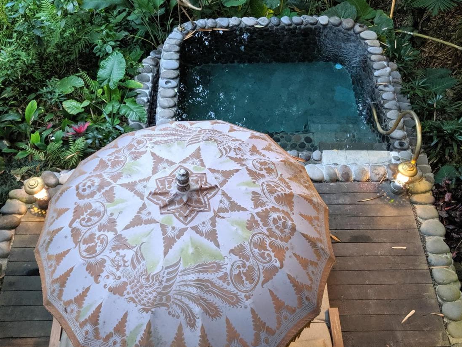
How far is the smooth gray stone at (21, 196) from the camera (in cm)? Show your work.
Opposite edges: (8, 193), (35, 201)
Physical span ≈ 34.6 cm
Span in pixels = √((35 - 8)² + (201 - 193)²) = 28 px
Focal length ≈ 370 px
Depth = focal length × physical span / span in pixels = 370 × 34.6 / 28 = 457.2 cm
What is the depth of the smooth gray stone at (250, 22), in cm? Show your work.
Opposite edges: (241, 21), (257, 21)
Physical span ≈ 28.8 cm
Span in pixels = 257 - 241 = 16 px
Depth = focal length × physical span / span in pixels = 370 × 28.8 / 16 = 666.0 cm
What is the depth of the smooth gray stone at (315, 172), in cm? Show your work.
Opposite edges: (305, 165), (323, 180)
Physical span ≈ 31.1 cm
Span in pixels = √((323 - 305)² + (180 - 165)²) = 23 px
Depth = focal length × physical span / span in pixels = 370 × 31.1 / 23 = 500.3 cm
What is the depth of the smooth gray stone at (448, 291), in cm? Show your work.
Opposite edges: (436, 292), (461, 292)
Physical span ≈ 27.7 cm
Span in pixels = 461 - 436 = 25 px
Depth = focal length × physical span / span in pixels = 370 × 27.7 / 25 = 410.0 cm
